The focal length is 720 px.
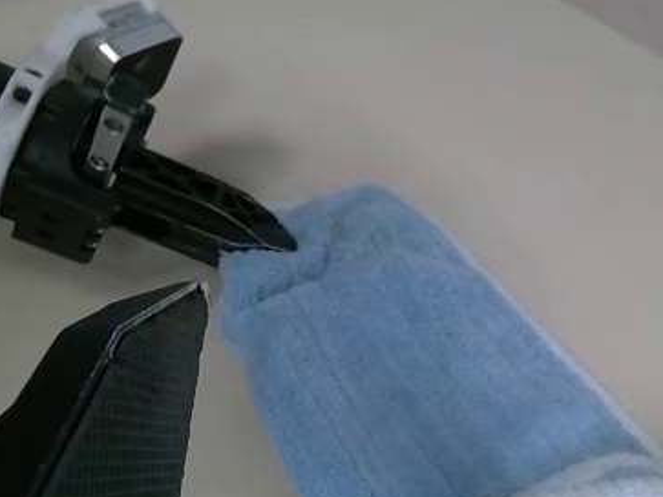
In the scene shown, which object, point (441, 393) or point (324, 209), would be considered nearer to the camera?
point (441, 393)

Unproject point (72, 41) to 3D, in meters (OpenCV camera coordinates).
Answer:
(-0.094, -0.076, 0.273)

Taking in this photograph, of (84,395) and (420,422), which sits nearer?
(84,395)

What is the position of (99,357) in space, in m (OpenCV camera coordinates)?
(-0.022, 0.011, 0.072)

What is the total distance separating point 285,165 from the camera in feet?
1.22

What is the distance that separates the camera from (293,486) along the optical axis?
22.7cm

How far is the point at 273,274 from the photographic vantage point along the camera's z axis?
11.13 inches

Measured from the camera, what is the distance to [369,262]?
0.981ft

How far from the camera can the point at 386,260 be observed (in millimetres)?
301

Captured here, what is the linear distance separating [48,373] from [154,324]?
0.046ft

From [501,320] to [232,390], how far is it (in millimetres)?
104

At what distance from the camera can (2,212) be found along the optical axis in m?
0.26

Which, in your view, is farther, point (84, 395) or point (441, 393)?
point (441, 393)

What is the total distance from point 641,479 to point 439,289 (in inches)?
4.15

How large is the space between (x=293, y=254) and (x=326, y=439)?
8.3cm

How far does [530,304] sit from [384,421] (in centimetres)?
9.2

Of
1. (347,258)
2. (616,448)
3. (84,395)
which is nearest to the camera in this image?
(84,395)

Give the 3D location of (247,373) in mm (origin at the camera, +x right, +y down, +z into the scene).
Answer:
(-29, 44, 260)

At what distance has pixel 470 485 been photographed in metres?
0.22

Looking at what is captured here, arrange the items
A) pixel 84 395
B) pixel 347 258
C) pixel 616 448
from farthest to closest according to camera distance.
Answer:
pixel 347 258, pixel 616 448, pixel 84 395

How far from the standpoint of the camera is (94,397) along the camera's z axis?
0.224ft

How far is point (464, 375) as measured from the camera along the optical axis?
25.4cm
